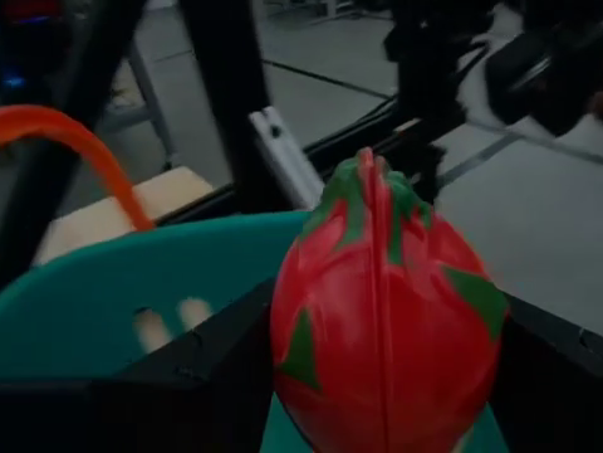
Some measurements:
Between the spot at x=454, y=259 and the spot at x=420, y=67, how far is it (m)?
=> Straight-line distance, the spot at x=420, y=67 to the spot at x=454, y=259: 0.40 m.
Between the spot at x=530, y=215 and the spot at x=486, y=234, how far is it (m)?
=> Straight-line distance, the spot at x=486, y=234 to the spot at x=530, y=215: 0.22 m.
Between the spot at x=37, y=30 and the spot at x=317, y=399, how far is it (m)?
=> Straight-line distance, the spot at x=317, y=399 to the spot at x=37, y=30: 2.39 m.
Depth to the spot at x=486, y=234, please. Answer in m.
=> The spot at x=486, y=234 lies at roughly 1.50 m from the camera.
Is the spot at x=317, y=399 at a shallower depth than the spot at x=37, y=30? Return a boolean.
=> True
Does the gap between the lens and the spot at x=484, y=169 exceed 2.7 m? Return a boolean.
=> False
